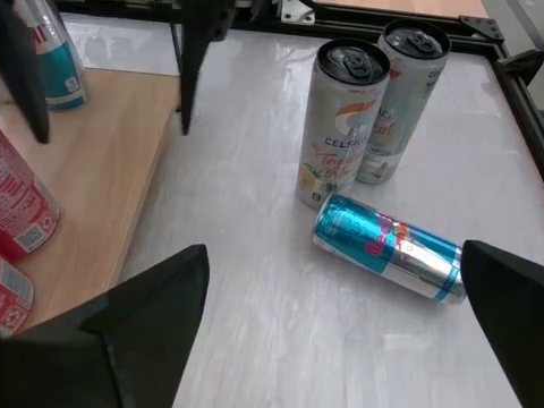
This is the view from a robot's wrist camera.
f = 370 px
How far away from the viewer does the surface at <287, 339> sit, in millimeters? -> Estimated at 305 millimeters.
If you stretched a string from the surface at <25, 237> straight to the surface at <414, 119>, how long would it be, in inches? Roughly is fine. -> My estimate is 13 inches.
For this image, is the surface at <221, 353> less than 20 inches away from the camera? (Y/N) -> Y.
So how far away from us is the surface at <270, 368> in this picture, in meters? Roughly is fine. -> The depth is 0.29 meters.
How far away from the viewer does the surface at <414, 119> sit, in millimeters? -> The surface at <414, 119> sits about 321 millimeters away.
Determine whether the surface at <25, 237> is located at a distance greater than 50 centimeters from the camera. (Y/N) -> N.
